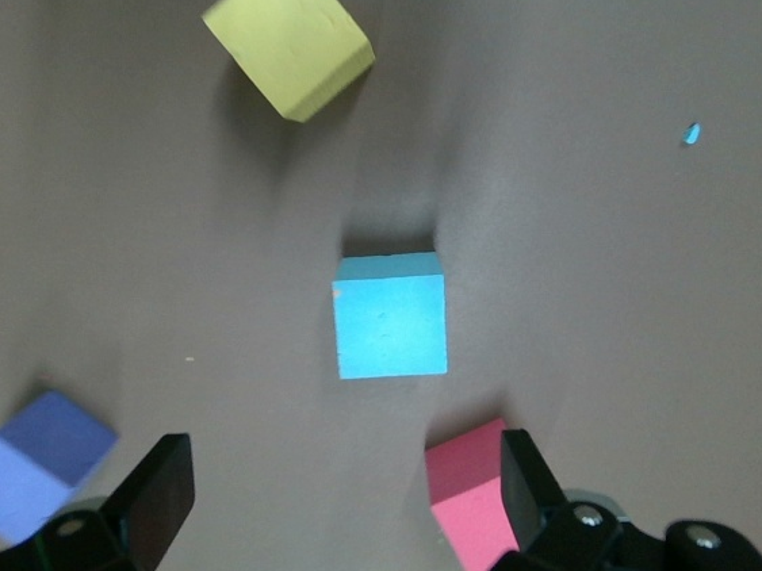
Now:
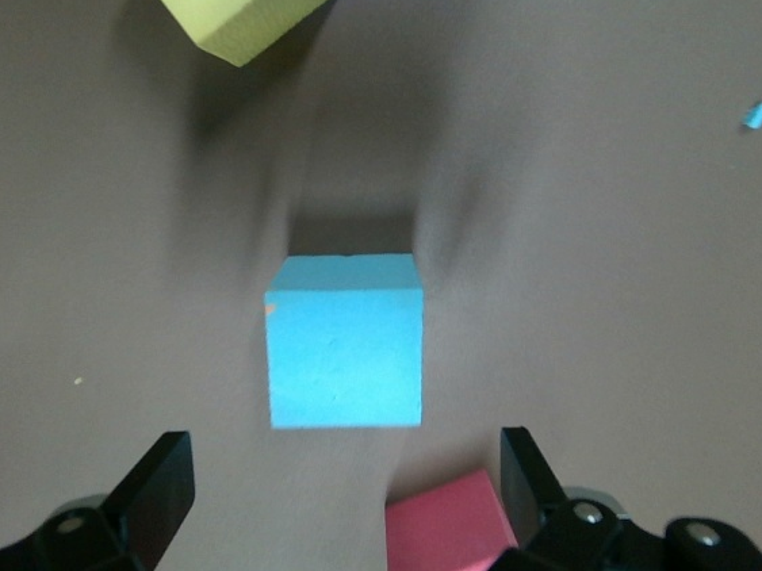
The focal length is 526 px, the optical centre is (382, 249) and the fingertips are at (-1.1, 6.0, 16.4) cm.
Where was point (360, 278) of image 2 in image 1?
[398, 270]
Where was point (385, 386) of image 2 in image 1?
[420, 346]
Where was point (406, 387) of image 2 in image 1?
[435, 346]
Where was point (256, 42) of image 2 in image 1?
[317, 107]
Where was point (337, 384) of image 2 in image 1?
[386, 346]
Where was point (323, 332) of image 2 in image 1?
[374, 309]
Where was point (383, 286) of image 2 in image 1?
[415, 275]
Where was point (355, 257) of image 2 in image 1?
[394, 256]
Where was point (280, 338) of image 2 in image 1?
[344, 314]
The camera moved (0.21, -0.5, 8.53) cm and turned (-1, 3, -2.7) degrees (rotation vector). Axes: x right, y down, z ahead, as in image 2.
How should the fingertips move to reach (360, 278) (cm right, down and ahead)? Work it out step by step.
Match in image 1: (398, 270)
Lens distortion: small
Without the rotation = (398, 270) rotated by (1, -3, 2.7) degrees = (370, 261)
Shift in y = 261 - 278 = -17 px
Pixels from centre = 261 - 249 = 12 px
Depth = (focal length * move down - pixels from centre * move ahead) / shift = (526 * (-0.5) - 12 * 8.53) / (-17) = (-263 - 102.36) / (-17) = -365.36 / (-17) = 21.5 cm
Right of the camera = (x - centre x) * depth / focal length = (360 - 382) * 21.5 / 526 = -0.9 cm
Down from the camera = (y - centre y) * depth / focal length = (278 - 249) * 21.5 / 526 = 1.2 cm
Offset = (right, down, depth) - fingertips = (-0.9, 1.2, 21.5) - (-1.1, 6.0, 16.4) = (0.2, -4.8, 5.1) cm
If I closed now, would that point be between the fingertips? no
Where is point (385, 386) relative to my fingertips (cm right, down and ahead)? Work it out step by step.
Match in image 1: (420, 346)
Lens distortion: small
Without the rotation = (420, 346) rotated by (1, -3, 2.7) degrees = (388, 337)
Shift in y = 337 - 386 = -49 px
Pixels from centre = 337 - 249 = 88 px
Depth = (focal length * move down - pixels from centre * move ahead) / shift = (526 * (-0.5) - 88 * 8.53) / (-49) = (-263 - 750.64) / (-49) = -1013.64 / (-49) = 20.7 cm
Right of the camera = (x - centre x) * depth / focal length = (385 - 382) * 20.7 / 526 = 0.1 cm
Down from the camera = (y - centre y) * depth / focal length = (386 - 249) * 20.7 / 526 = 5.4 cm
Offset = (right, down, depth) - fingertips = (0.1, 5.4, 20.7) - (-1.1, 6.0, 16.4) = (1.2, -0.6, 4.3) cm
If I closed now, would that point be between the fingertips? no
